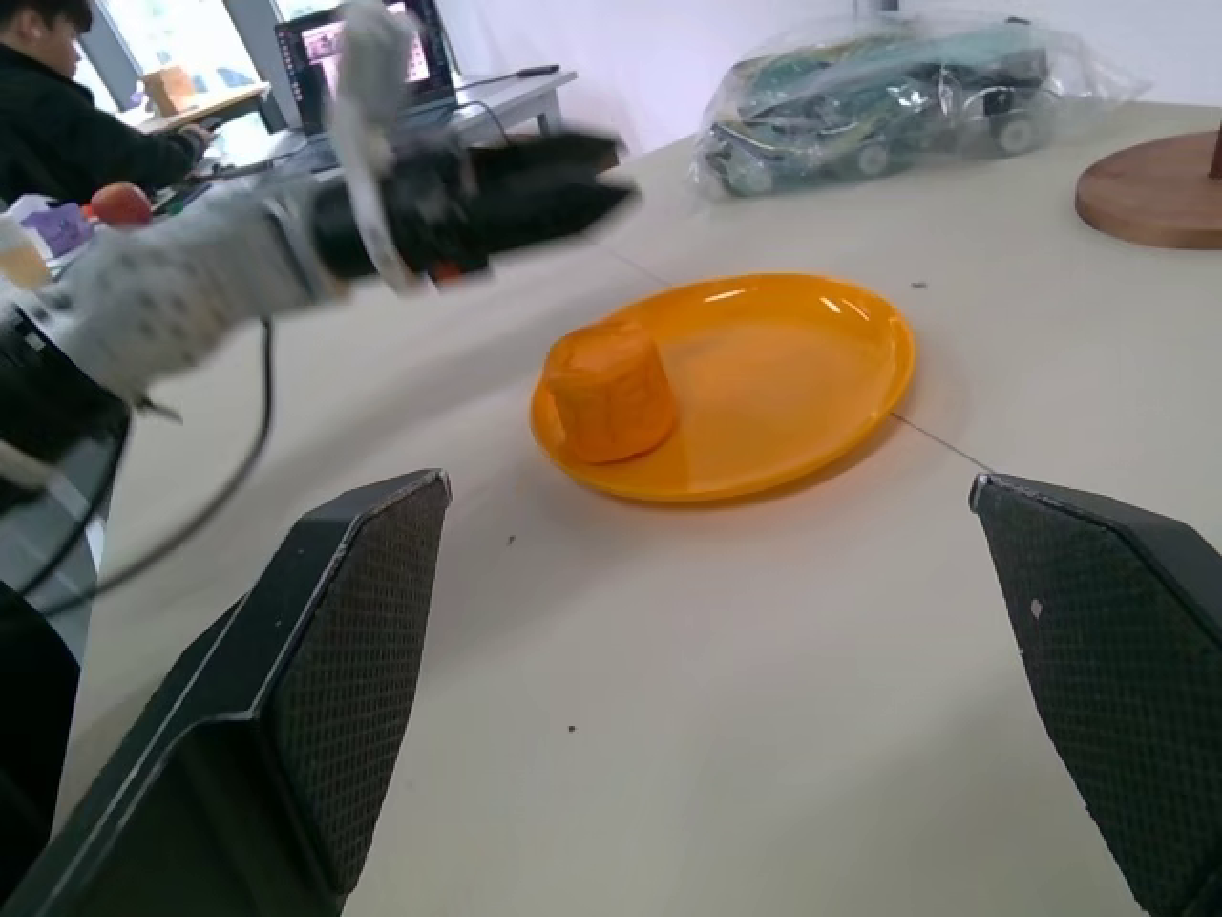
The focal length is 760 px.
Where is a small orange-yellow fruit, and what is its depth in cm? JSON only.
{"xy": [611, 392], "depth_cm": 34.6}
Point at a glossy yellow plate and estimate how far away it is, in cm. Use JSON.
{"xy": [821, 383], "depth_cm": 37.9}
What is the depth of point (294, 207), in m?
0.324
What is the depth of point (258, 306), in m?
0.341
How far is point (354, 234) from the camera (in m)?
0.324
